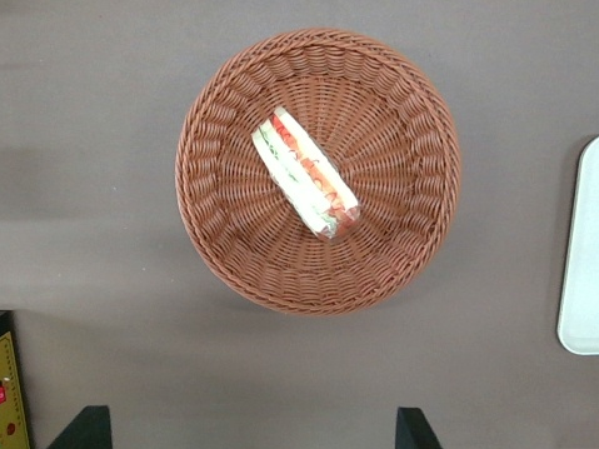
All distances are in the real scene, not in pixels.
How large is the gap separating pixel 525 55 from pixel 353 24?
18.8cm

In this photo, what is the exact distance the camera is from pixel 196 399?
0.61 meters

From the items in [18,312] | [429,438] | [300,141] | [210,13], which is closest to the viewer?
[429,438]

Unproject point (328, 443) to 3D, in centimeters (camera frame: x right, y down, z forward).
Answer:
(3.8, 28.8, 61.8)

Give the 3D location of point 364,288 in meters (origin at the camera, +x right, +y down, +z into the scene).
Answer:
(0.072, 0.072, 0.538)

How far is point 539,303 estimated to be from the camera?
583mm

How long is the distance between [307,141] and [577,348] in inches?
16.81

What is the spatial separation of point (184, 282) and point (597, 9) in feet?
1.77

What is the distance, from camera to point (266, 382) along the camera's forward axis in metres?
0.60

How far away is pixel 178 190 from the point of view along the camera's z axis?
50.5cm

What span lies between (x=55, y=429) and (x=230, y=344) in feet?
0.87

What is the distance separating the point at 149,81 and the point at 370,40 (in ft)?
0.79

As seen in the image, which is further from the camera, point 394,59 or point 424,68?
point 424,68

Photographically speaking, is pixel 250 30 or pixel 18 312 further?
pixel 18 312

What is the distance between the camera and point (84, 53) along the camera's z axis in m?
0.53

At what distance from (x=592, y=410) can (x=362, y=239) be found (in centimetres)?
38.1

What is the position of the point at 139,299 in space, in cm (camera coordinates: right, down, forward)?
(-19.5, 9.2, 58.1)

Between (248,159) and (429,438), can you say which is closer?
(429,438)

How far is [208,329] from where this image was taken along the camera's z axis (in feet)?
1.93

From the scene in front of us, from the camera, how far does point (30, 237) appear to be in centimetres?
56.7

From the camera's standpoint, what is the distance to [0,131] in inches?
21.48

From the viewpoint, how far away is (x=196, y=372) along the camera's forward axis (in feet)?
1.97

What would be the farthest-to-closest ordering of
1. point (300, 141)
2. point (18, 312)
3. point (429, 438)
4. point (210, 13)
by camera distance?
point (18, 312) → point (210, 13) → point (300, 141) → point (429, 438)
